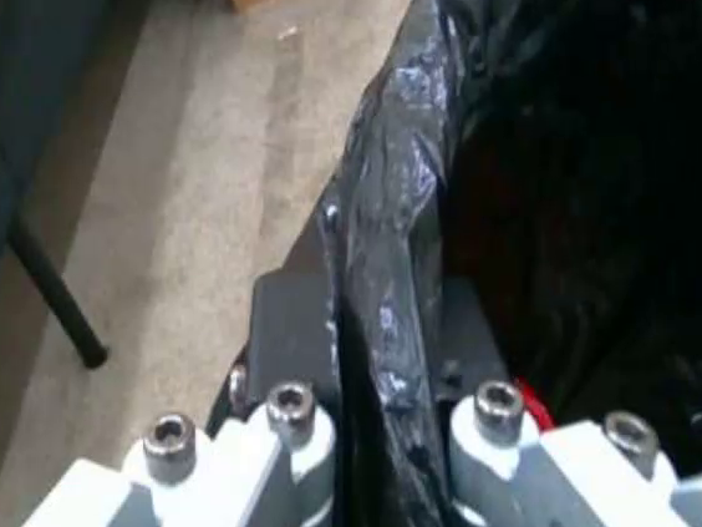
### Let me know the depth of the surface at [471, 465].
0.089 m

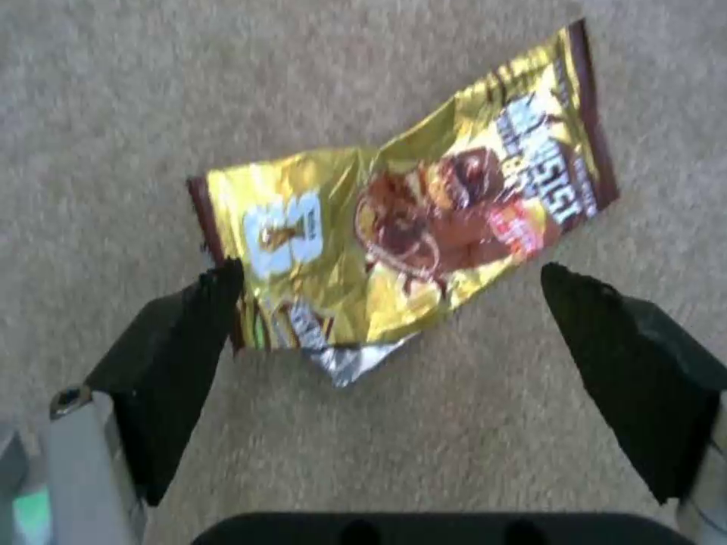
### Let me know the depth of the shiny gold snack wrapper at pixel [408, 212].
0.168 m

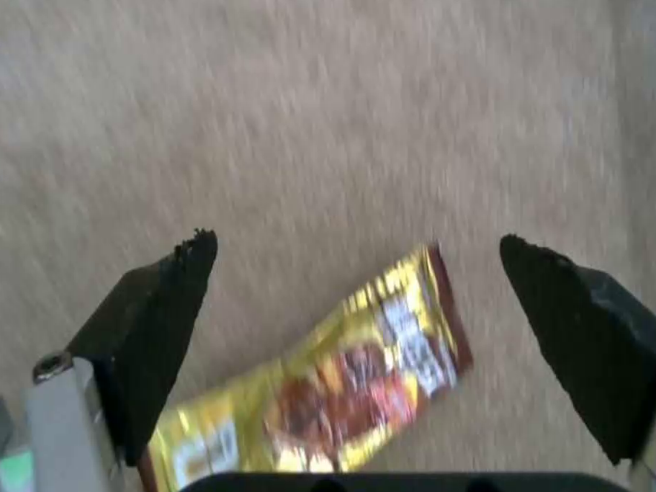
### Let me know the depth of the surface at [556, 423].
0.250 m

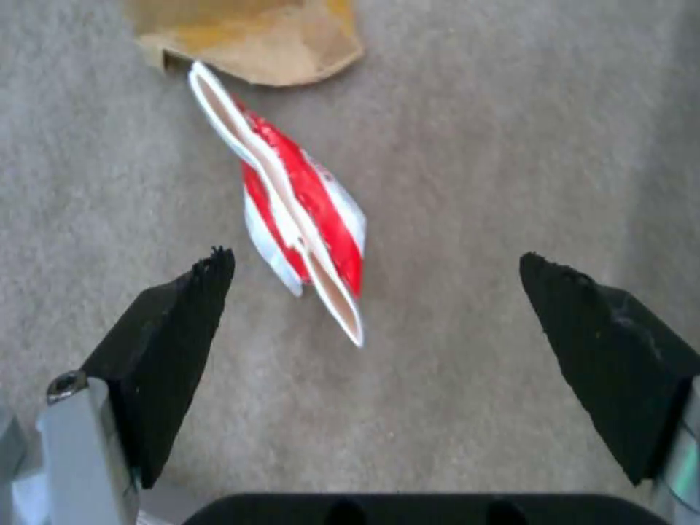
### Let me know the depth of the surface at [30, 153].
0.308 m

